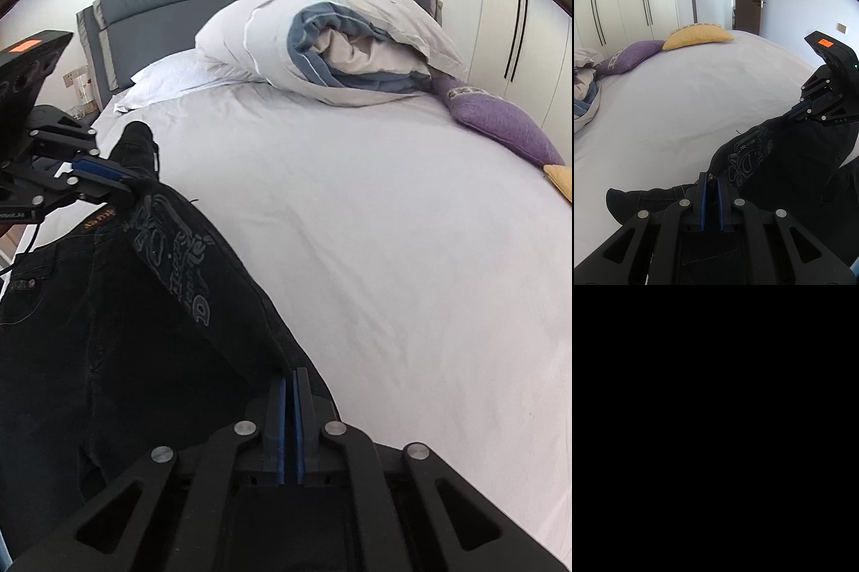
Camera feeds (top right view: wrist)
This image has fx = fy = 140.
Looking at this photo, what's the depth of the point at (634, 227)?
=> 51 millimetres
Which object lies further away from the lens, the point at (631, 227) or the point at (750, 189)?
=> the point at (750, 189)
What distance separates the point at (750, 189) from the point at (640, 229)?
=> 193 millimetres
